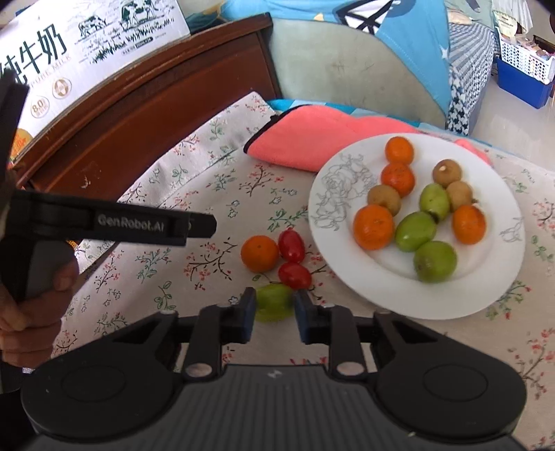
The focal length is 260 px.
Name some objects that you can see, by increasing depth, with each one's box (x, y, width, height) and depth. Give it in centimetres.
- white plate: [308, 134, 217, 186], 17.0 cm
- brown round fruit: [446, 181, 27, 31], 17.3 cm
- red cherry tomato: [278, 262, 34, 28], 18.7 cm
- brown round fruit: [433, 159, 29, 29], 18.8 cm
- brown round fruit: [367, 185, 34, 31], 19.0 cm
- red cherry tomato: [278, 229, 28, 34], 20.5 cm
- pink cloth: [245, 105, 246, 67], 28.7 cm

